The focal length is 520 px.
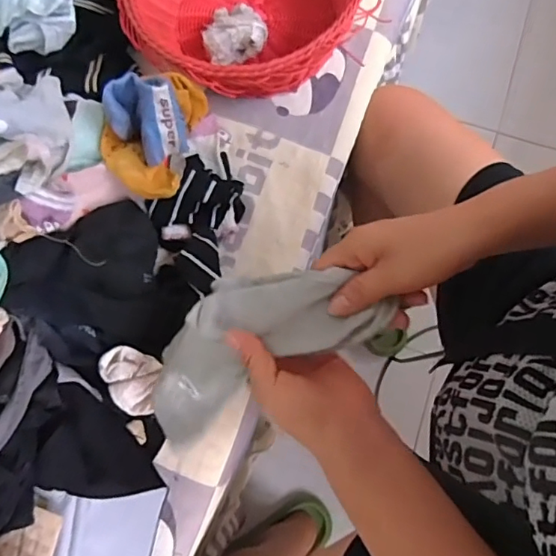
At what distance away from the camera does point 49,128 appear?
50.3 cm

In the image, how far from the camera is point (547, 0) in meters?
1.157

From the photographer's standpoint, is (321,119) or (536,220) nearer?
(536,220)

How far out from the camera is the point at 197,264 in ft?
1.759

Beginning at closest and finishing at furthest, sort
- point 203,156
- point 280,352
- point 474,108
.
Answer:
point 280,352 < point 203,156 < point 474,108

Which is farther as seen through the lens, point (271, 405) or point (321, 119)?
point (321, 119)

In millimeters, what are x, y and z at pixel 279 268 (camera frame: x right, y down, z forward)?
(2, -13, 596)

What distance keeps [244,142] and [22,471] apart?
403 mm

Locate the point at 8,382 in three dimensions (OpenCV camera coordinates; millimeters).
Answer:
(-235, 89, 468)

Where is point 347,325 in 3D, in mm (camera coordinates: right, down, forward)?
(51, 33, 386)

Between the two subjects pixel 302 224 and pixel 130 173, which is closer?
pixel 130 173

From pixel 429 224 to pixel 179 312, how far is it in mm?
274

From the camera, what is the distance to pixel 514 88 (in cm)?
110.1

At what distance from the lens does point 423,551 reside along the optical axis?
13.27 inches

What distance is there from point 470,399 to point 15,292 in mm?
402

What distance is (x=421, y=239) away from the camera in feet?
1.160

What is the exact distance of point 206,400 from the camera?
445mm

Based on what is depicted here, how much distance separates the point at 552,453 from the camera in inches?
12.05

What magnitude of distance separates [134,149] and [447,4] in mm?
1017

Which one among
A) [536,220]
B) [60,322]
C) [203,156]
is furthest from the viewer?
[203,156]

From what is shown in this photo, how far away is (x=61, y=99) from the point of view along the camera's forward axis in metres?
0.520

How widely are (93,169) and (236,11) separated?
26.9 centimetres

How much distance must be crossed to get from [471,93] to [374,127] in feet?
2.524
